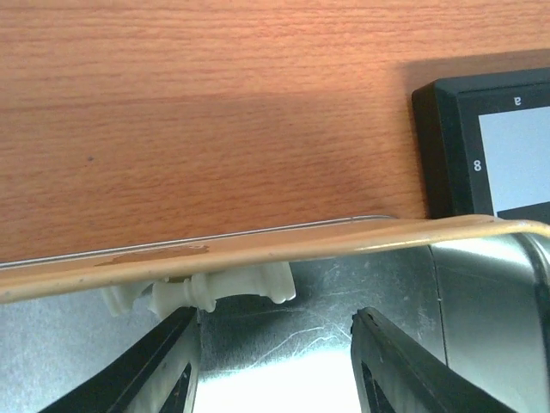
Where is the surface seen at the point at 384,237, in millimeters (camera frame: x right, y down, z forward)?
(21, 6, 63)

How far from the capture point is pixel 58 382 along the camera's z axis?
9.7 cm

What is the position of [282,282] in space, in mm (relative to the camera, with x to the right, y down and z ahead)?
(3, 21, 96)

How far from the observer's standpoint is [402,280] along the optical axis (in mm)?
118

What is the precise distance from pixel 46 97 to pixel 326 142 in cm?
8.9

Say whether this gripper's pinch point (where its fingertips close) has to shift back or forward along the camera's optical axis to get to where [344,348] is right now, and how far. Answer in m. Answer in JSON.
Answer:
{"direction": "forward", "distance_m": 0.019}

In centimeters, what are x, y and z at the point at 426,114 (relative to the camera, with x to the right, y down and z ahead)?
(5.4, -3.2, 11.6)

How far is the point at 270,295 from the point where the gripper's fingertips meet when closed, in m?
0.010

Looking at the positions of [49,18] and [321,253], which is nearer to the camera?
[321,253]

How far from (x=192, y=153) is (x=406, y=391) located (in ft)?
0.282

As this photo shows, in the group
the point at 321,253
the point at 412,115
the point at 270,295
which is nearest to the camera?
the point at 321,253

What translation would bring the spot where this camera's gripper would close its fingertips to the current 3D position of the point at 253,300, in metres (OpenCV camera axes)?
(-0.007, -0.005, 0.014)

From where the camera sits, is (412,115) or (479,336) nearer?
(479,336)

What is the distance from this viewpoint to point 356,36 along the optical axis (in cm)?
12.0

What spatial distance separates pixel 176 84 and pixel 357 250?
0.265 feet

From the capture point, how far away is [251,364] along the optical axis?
0.356 ft

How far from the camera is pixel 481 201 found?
0.110 metres

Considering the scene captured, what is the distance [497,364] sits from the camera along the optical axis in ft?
0.313

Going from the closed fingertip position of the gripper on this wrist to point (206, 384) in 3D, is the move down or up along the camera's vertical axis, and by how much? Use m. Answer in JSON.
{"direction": "down", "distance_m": 0.021}

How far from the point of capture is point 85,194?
0.102 meters

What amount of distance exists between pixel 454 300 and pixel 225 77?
105 millimetres

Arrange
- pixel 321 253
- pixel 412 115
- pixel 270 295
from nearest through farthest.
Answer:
pixel 321 253, pixel 270 295, pixel 412 115

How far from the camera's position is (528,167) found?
114mm

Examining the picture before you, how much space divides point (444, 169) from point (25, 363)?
142 millimetres

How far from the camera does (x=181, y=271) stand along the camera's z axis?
0.187 feet

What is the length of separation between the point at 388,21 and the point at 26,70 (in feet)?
0.399
